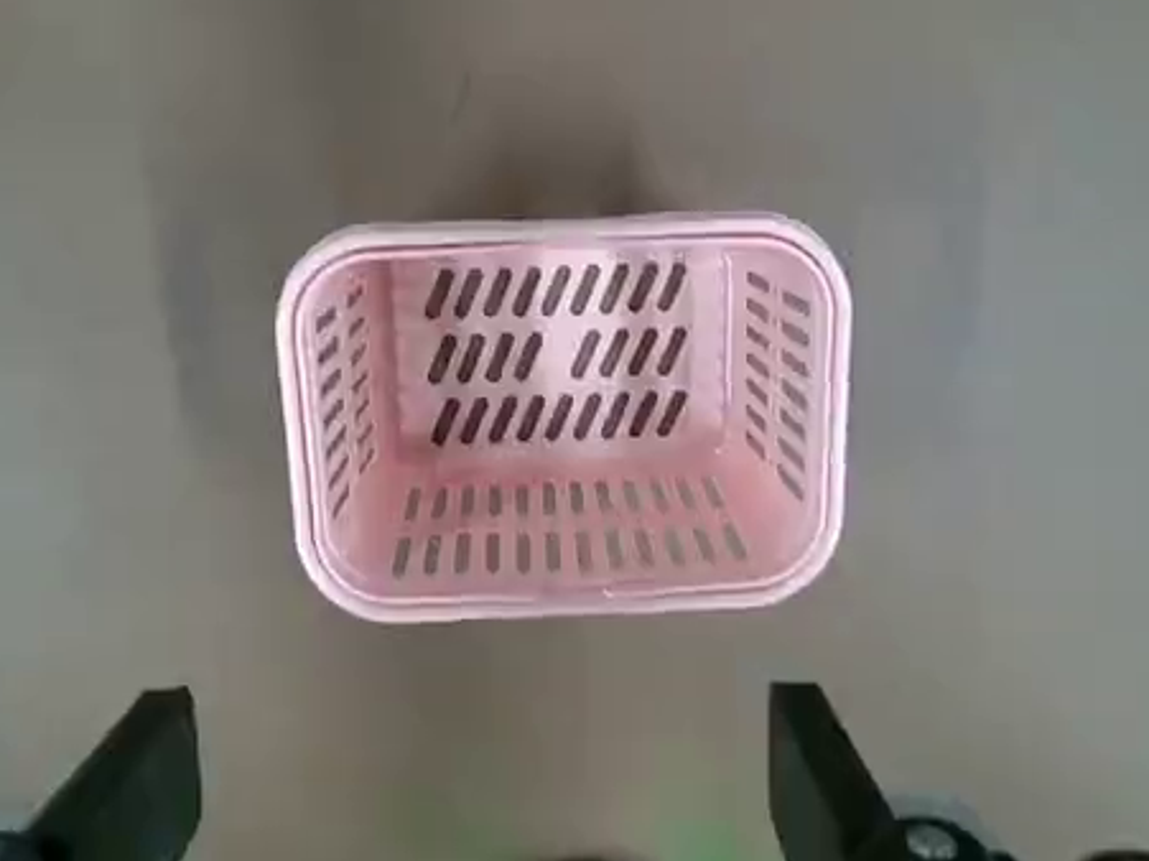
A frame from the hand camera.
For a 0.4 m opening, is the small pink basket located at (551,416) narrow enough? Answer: Yep
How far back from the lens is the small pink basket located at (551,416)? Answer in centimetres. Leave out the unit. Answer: 63.6
